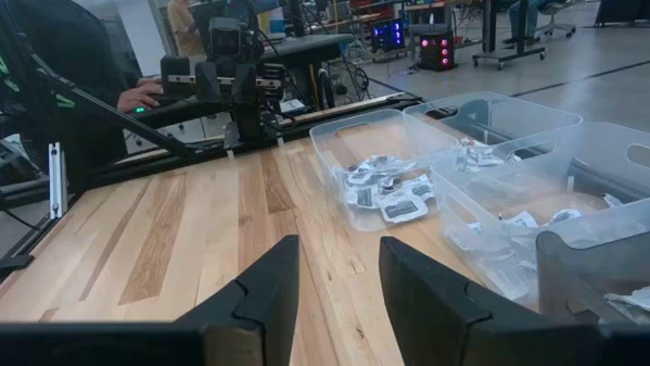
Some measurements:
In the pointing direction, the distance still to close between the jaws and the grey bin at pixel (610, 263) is 12 centimeters.
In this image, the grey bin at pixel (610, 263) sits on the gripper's right.
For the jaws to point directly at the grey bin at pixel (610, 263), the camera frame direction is down.
